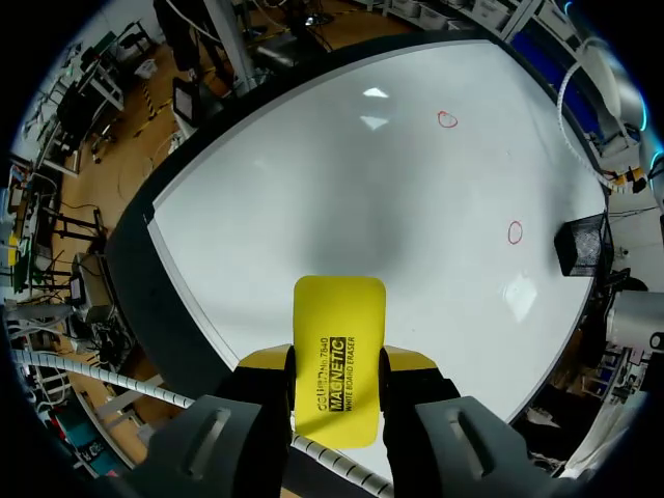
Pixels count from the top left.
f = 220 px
* **extra camera distance pixel (246, 255) compared to pixel (351, 387) (inches):** 4.4
* **lens-to-pixel (366, 255) distance (inches):** 8.0
* **range to pixel (180, 238) (inches):** 7.9
* **lens-to-pixel (425, 121) distance (inches):** 8.6
* **Distance (pixel (351, 387), pixel (425, 121)) (inches):** 11.0
* **pixel (308, 164) depth (inches):** 8.3
